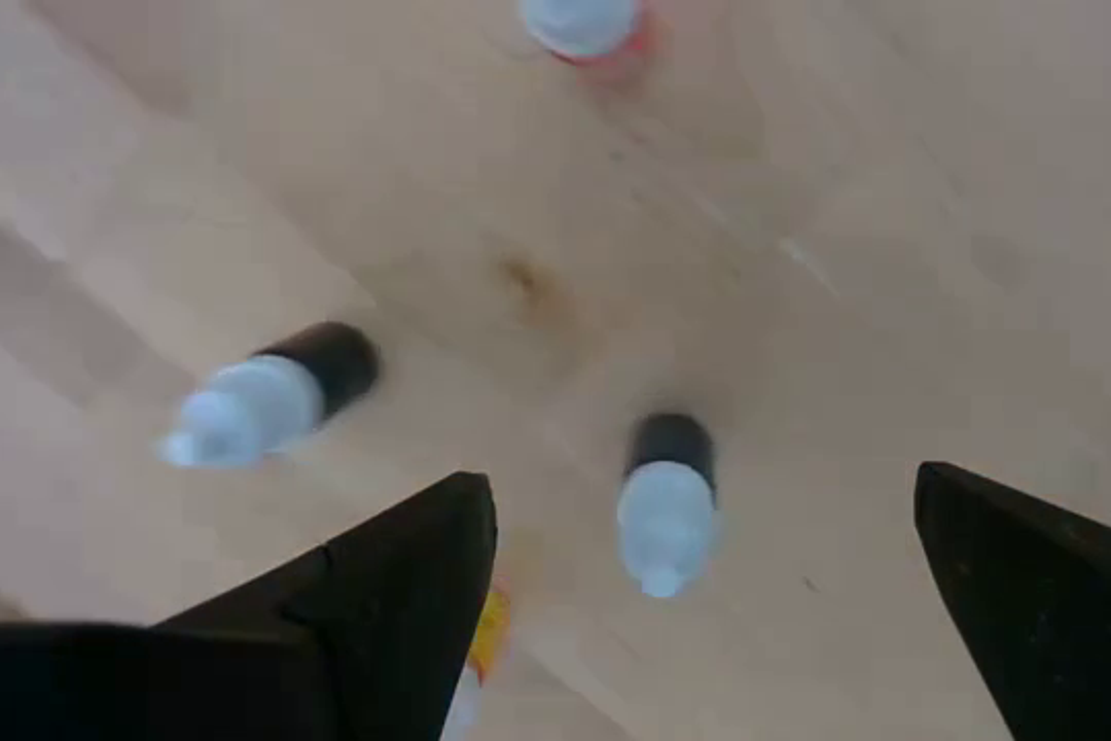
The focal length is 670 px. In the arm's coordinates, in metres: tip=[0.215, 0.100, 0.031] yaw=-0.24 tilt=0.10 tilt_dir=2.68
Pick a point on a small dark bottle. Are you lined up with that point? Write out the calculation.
Small dark bottle: pixel (669, 495)
Spot straight below the gripper: (709, 399)
Gap right in the image ≈ -0.006 m
Gap up in the image ≈ -0.009 m
Image right, in the arm's axes = (cos(yaw), sin(yaw)) = (cos(-0.24), sin(-0.24)) = (0.971, -0.238)
Image up, in the arm's axes = (-sin(yaw), cos(yaw)) = (0.238, 0.971)
Move = gap right × image right + gap up × image up = -0.006 × (0.971, -0.238) + (-0.009) × (0.238, 0.971) = (-0.008, -0.007) m
Target = tip + move = (0.215, 0.100) + (-0.008, -0.007) = (0.207, 0.093) m
Length of the move = √((-0.008)² + (-0.007)²) = 0.011 m
Lined up (within 0.02 m)? 0.011 < 0.02, so yes
